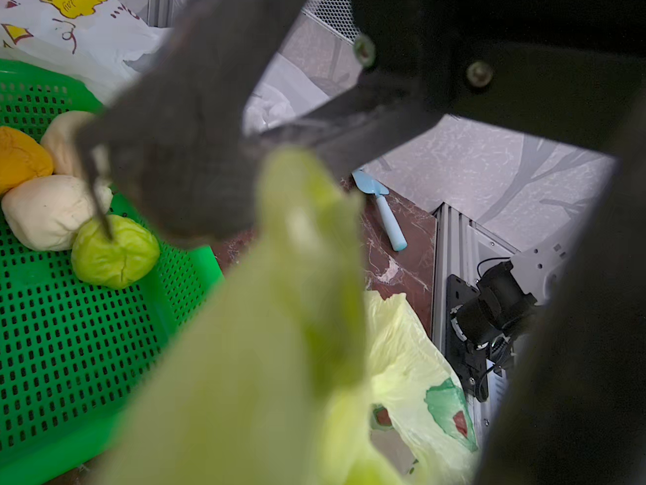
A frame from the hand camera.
The direct distance between point [535, 85] and the green perforated basket near [39, 374] works out to 38.6 cm.
In camera coordinates, the green perforated basket near [39, 374] has a depth of 28.9 cm.
From point [385, 183] to point [405, 191] it is 5.0 cm.
The z-distance from the camera to point [385, 183] is 78.6 cm.
Point [365, 453] and point [557, 135] are 8.2 cm apart.
From where the picture was taken, point [496, 52] is about 7.3 cm away.
